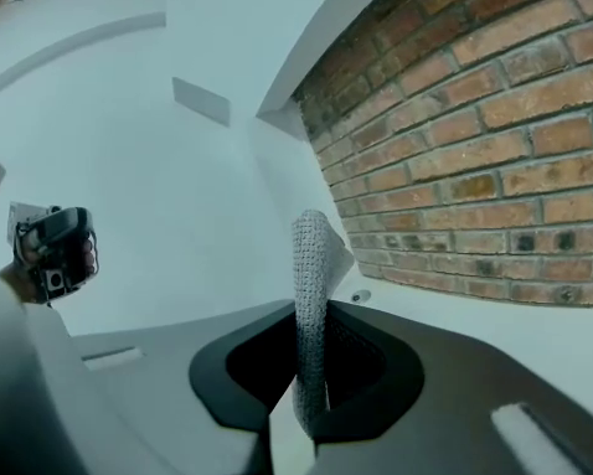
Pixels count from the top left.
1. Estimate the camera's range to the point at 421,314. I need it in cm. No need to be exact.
39 cm.
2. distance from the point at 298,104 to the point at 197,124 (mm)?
375 mm.
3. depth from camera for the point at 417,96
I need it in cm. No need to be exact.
25 cm.
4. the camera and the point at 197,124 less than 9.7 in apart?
No.
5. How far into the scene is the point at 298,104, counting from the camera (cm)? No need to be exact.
54 cm.
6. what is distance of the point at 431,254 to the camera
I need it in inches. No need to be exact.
16 in.
